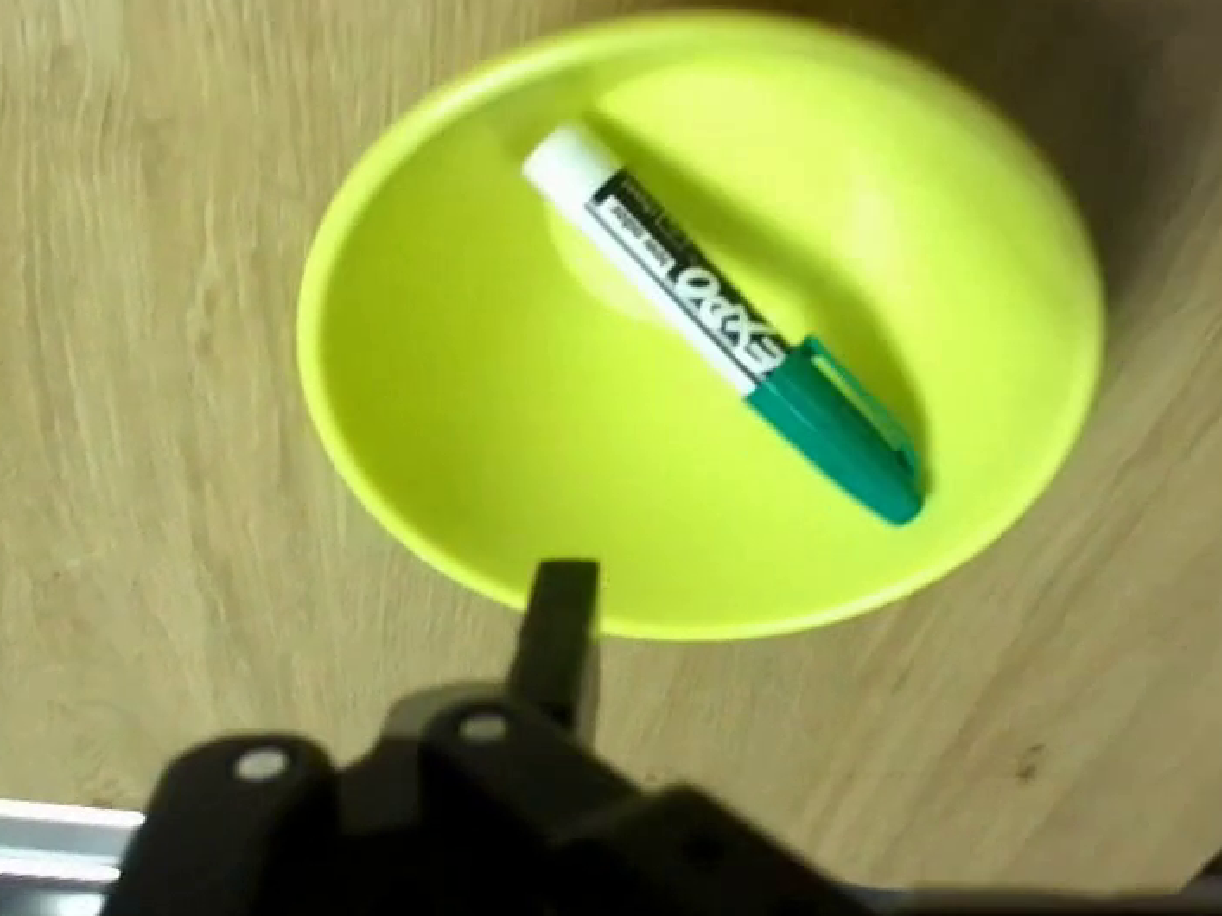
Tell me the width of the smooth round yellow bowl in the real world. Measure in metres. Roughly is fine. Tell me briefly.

Edge to edge, the smooth round yellow bowl spans 0.16 metres.

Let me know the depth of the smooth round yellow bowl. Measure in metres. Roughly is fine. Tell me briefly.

In this image, the depth of the smooth round yellow bowl is roughly 0.33 metres.

